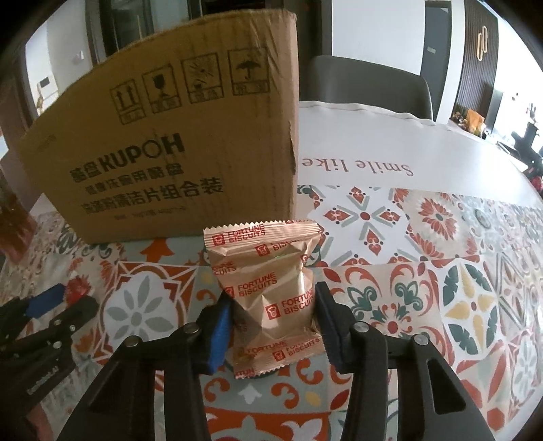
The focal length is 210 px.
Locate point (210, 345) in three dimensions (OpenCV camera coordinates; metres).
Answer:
(-0.024, 0.042, 0.068)

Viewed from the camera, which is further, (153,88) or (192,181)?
(192,181)

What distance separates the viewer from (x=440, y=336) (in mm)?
102

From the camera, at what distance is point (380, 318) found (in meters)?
0.119

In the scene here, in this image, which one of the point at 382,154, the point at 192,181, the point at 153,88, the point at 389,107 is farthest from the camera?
the point at 389,107

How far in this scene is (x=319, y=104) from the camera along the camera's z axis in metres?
0.363

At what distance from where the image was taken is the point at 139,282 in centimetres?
14.4

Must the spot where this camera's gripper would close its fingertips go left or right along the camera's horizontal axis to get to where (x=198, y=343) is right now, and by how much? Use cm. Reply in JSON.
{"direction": "left", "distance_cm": 3.1}

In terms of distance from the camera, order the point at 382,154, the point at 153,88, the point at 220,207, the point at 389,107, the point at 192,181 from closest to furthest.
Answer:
the point at 153,88, the point at 192,181, the point at 220,207, the point at 382,154, the point at 389,107

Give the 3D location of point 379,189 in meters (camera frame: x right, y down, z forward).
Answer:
(0.111, -0.046, 0.197)

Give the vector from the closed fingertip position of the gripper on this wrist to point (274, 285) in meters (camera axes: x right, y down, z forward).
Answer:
(-0.001, -0.012, -0.033)

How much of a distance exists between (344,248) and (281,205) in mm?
59

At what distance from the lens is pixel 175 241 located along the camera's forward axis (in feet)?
0.552

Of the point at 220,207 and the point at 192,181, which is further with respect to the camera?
the point at 220,207

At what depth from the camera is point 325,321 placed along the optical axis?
0.086 metres

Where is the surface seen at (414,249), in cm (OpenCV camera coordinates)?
(11.9, 1.4, 14.9)

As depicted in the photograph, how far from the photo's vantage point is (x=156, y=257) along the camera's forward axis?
159 mm

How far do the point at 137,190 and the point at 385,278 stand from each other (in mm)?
190

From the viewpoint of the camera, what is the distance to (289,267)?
0.099 meters

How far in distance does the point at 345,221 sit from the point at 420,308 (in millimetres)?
96

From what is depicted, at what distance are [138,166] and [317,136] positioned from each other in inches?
9.51

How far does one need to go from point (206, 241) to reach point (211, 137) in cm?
5.5

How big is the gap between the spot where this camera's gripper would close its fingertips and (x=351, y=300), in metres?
0.051

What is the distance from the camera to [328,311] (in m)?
0.087

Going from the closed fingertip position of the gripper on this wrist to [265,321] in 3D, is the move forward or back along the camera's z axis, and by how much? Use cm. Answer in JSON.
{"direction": "back", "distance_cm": 3.9}

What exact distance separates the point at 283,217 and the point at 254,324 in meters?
0.086

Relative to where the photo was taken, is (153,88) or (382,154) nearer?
(153,88)
